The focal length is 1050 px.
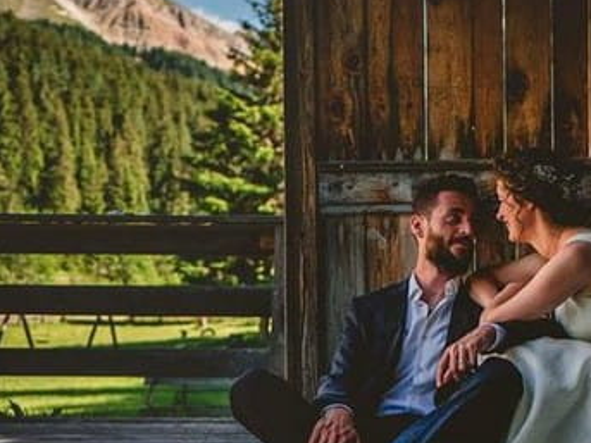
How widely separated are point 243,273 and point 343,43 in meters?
24.0

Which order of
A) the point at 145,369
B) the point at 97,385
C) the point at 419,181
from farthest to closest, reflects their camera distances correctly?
the point at 97,385 > the point at 145,369 > the point at 419,181

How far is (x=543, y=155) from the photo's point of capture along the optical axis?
3686mm

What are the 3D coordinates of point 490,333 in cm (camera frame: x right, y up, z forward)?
(62, -35, 344)

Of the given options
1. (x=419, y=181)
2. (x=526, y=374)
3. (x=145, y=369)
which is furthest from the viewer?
(x=145, y=369)

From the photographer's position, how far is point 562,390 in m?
3.31

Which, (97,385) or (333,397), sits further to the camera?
(97,385)

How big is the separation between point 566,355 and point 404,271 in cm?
140

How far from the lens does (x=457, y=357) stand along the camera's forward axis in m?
3.43

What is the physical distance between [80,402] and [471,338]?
66.5ft

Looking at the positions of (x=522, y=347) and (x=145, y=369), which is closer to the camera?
(x=522, y=347)

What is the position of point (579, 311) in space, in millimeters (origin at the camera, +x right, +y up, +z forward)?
(907, -282, 3455)

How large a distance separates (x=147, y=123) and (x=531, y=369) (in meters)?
75.2

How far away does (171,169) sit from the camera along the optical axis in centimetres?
6604

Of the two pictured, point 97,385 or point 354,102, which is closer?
point 354,102

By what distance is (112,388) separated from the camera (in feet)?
87.3

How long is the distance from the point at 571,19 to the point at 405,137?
2.93ft

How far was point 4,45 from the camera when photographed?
73752 mm

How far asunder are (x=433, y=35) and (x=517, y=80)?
42 centimetres

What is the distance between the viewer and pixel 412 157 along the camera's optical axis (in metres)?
4.70

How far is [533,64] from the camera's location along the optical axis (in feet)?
15.3

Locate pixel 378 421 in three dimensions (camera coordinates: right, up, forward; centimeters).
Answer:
(28, -68, 368)

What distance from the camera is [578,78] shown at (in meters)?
4.67
